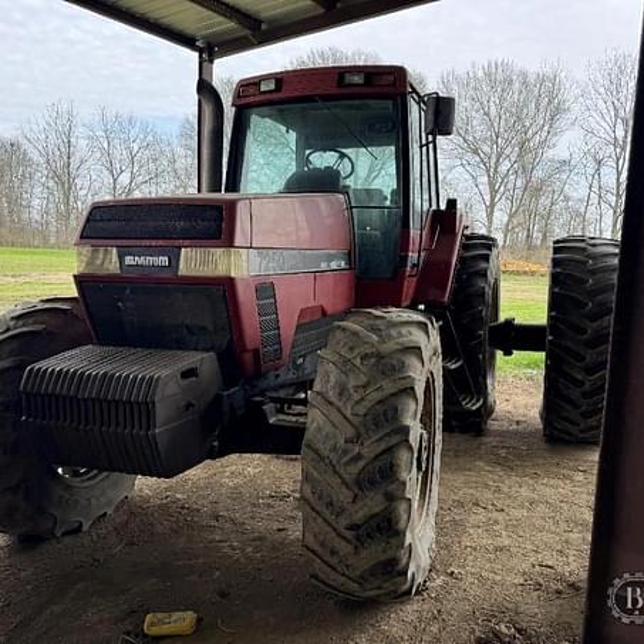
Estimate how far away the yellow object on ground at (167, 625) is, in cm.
246.7
